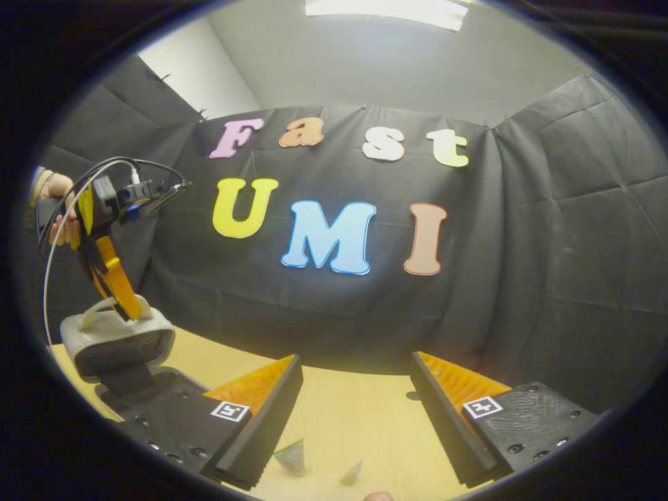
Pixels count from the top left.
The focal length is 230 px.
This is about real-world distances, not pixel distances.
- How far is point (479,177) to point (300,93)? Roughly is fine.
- around 87 inches
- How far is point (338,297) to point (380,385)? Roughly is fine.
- around 14 inches
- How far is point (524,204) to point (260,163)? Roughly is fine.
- around 45 inches
